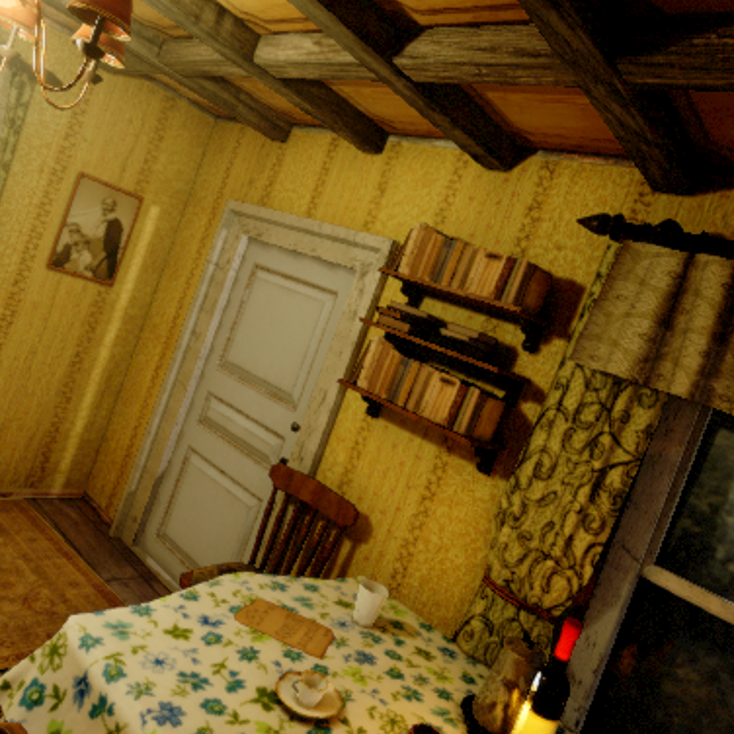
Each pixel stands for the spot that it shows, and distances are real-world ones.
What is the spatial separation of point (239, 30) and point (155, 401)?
2455 millimetres

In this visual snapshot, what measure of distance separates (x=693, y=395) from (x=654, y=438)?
0.29 meters

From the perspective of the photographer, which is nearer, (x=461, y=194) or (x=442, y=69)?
(x=442, y=69)

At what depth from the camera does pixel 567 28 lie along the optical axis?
1519 millimetres

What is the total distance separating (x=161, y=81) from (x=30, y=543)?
9.78 feet

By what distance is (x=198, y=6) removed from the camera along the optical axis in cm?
251

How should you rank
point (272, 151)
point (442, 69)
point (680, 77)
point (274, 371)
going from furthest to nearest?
point (272, 151)
point (274, 371)
point (442, 69)
point (680, 77)

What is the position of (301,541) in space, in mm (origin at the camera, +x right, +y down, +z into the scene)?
(-296, 831, 3033)

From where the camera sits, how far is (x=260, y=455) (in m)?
3.67

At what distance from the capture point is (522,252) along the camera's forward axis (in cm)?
270

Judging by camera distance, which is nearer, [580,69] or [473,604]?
[580,69]

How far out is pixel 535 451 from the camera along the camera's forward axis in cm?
232

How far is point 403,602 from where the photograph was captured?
2.79m

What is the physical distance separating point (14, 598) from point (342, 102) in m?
2.97

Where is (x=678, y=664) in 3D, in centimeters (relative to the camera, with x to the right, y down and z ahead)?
(108, 102, 208)

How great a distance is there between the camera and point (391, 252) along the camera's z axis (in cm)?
316

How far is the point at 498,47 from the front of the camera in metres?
1.86

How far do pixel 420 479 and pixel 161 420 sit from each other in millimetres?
2139

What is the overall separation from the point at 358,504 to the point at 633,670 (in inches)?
54.7

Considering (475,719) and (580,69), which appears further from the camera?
(475,719)

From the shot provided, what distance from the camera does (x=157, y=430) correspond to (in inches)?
168

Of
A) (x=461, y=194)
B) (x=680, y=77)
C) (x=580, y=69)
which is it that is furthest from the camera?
(x=461, y=194)

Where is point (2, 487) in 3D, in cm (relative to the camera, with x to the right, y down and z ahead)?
(-236, 78, 435)
